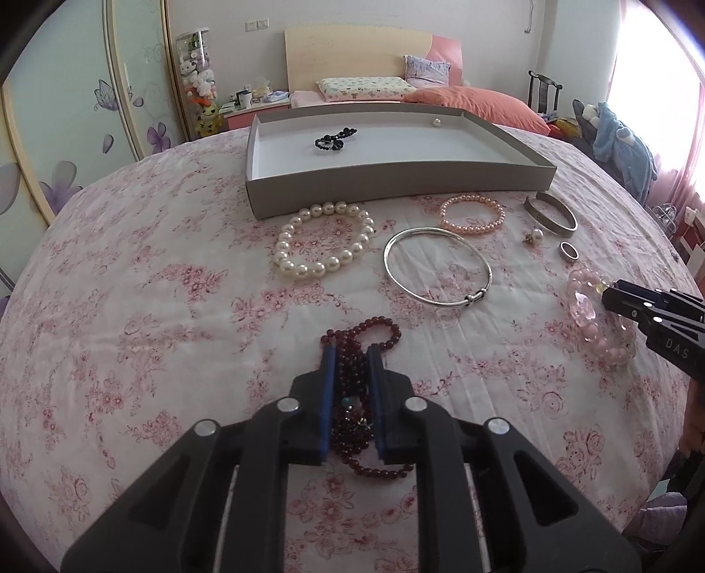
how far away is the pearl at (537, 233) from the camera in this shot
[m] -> 0.180 m
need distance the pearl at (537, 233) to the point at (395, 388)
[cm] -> 18.2 cm
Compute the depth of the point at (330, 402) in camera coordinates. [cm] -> 8.4 cm
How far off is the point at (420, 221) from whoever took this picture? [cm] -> 19.6 cm
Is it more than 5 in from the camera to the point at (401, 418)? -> nope
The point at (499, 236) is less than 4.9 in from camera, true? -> nope
